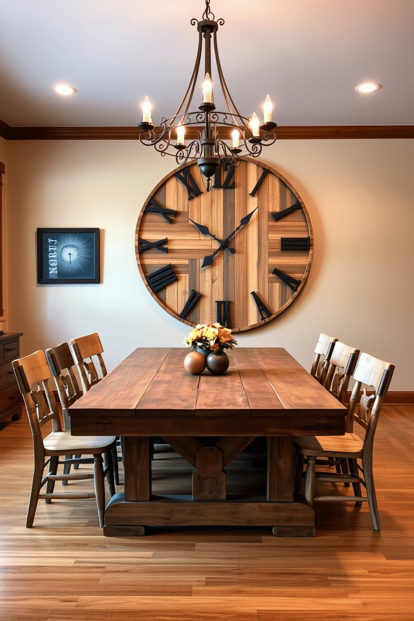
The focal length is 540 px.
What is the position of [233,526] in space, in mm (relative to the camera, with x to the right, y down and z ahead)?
(122, 1010, 2508)

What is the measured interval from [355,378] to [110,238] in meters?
2.99

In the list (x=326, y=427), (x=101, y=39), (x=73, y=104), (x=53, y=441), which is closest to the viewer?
(x=326, y=427)

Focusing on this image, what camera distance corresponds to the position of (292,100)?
4219 mm

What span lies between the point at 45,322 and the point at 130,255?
3.34 feet

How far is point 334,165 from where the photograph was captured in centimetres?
495

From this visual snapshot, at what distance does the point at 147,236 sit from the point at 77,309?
95cm

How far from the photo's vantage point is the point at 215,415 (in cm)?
216

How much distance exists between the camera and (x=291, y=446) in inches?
95.2

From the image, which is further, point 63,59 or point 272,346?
point 272,346

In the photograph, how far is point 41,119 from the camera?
15.5 feet

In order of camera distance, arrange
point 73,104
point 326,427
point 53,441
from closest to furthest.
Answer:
point 326,427, point 53,441, point 73,104

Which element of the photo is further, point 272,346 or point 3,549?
point 272,346

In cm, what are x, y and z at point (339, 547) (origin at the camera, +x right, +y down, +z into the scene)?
(57, 103, 233)

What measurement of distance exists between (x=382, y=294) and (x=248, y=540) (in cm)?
320

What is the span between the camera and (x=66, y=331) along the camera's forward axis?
16.5 feet

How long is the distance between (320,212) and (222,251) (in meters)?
0.98

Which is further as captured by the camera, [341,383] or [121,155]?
[121,155]

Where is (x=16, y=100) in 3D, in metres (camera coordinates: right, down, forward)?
(-1.51, -1.66, 4.24)

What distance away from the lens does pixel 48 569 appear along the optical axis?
215cm

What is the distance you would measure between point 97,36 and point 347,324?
3.19m

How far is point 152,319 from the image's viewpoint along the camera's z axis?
16.4 ft

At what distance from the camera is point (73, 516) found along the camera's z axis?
267cm
